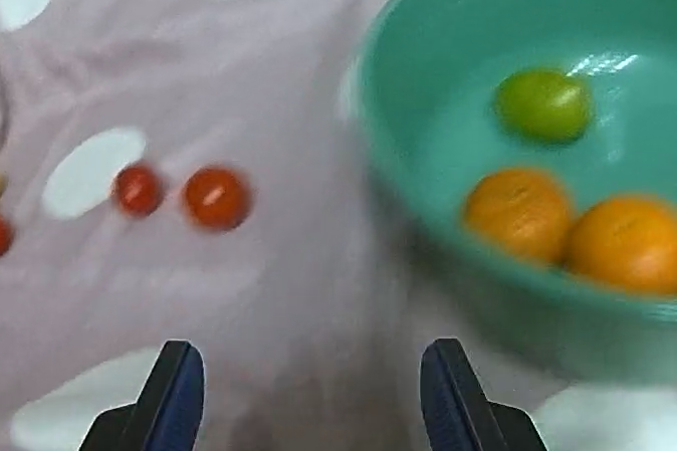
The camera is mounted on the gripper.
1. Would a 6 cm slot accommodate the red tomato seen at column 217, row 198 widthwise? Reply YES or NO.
YES
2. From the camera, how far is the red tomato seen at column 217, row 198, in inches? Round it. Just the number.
11
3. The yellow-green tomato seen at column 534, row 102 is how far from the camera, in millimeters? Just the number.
251
